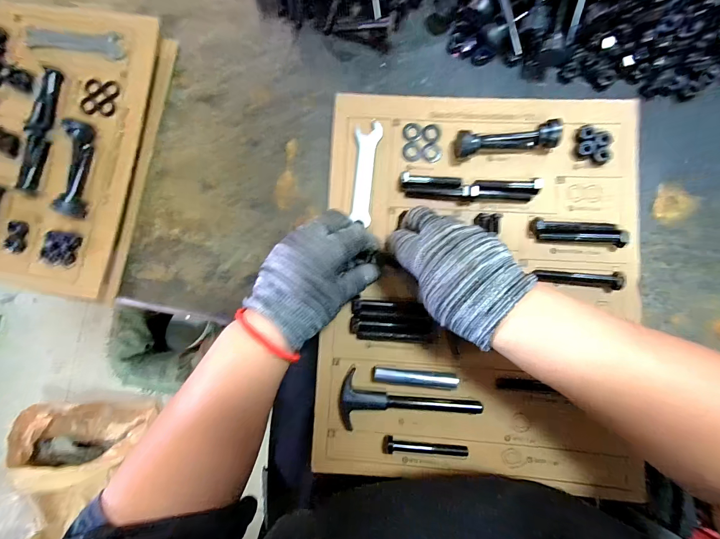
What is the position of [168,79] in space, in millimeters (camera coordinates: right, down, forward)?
(-211, -209, 359)

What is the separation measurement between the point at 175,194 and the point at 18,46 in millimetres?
231

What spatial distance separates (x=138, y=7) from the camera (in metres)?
0.358

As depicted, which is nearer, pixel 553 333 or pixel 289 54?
pixel 553 333

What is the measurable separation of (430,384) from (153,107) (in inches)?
16.10

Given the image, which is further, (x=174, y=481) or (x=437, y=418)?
(x=437, y=418)

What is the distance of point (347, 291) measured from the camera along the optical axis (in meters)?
0.284

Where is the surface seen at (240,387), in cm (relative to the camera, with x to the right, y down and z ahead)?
(-10.2, 10.1, 28.0)

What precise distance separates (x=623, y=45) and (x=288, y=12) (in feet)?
1.127

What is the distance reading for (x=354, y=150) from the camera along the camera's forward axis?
13.41 inches

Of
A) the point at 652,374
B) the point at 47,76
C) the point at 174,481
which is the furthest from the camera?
the point at 47,76

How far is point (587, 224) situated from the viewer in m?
0.317

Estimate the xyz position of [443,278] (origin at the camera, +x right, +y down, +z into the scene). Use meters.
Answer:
(0.060, 0.007, 0.234)

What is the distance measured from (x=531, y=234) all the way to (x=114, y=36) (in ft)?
1.581

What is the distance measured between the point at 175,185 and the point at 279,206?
11.8 cm

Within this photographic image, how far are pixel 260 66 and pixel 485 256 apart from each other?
1.041 feet

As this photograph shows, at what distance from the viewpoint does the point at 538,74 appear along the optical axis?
34.0cm

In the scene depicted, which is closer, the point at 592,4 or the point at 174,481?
the point at 174,481

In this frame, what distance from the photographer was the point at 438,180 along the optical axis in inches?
12.84

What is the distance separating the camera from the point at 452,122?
335mm

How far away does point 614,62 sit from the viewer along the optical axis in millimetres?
325

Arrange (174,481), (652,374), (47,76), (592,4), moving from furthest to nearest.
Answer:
(47,76)
(592,4)
(174,481)
(652,374)

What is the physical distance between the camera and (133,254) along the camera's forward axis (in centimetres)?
35.0
